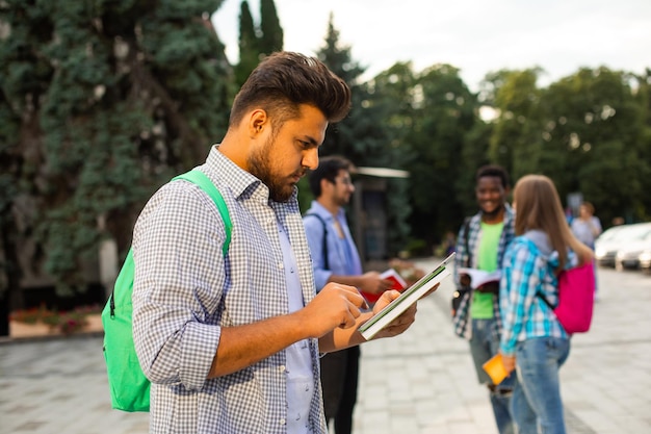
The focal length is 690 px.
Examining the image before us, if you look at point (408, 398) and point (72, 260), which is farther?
point (72, 260)

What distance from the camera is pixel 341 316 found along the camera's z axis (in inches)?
64.8

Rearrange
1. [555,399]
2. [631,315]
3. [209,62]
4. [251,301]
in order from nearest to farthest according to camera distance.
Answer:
1. [251,301]
2. [555,399]
3. [631,315]
4. [209,62]

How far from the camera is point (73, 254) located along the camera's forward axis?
1429 cm

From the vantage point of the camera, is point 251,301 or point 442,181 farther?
point 442,181

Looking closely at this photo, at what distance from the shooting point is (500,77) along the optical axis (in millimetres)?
54500

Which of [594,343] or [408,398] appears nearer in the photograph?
[408,398]

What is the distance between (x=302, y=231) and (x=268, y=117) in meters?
0.38

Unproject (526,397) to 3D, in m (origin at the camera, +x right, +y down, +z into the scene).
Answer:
(1.16, 1.04, 3.95)

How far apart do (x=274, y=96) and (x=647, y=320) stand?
11.6m

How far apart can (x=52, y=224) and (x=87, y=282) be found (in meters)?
2.07

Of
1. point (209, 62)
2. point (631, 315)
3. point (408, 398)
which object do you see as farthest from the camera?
point (209, 62)

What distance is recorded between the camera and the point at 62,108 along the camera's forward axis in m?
14.2

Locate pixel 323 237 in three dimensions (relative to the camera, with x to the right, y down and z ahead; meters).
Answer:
(-0.01, 0.14, 4.59)

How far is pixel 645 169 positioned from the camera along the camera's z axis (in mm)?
40594

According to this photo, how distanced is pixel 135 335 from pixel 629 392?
652 centimetres

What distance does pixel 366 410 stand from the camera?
6711 mm

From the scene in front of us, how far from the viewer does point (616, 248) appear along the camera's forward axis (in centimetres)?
2358

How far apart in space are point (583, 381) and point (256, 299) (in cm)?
671

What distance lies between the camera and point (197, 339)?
4.92 feet

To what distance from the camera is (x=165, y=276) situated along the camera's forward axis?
1516 millimetres

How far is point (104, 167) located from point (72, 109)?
4.55 feet

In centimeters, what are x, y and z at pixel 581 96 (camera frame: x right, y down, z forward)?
(1573, -740, 4209)
